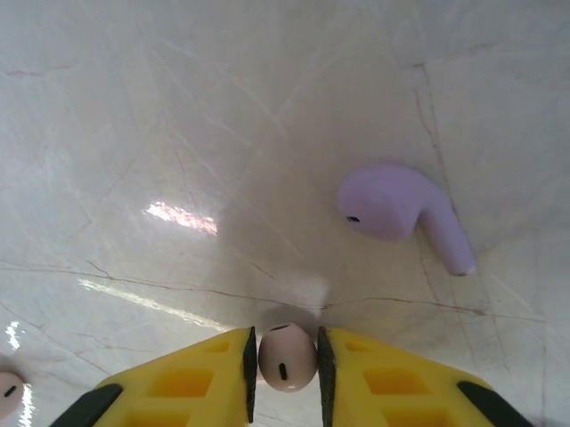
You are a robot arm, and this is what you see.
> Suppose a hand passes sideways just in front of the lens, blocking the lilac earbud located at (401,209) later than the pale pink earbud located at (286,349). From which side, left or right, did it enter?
Left.
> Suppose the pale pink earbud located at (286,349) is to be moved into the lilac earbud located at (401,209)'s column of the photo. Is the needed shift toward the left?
No.
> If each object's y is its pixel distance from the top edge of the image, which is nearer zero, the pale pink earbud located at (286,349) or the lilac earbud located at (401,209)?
The lilac earbud.
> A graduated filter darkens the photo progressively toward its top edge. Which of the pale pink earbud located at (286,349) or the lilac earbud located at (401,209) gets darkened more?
The lilac earbud.
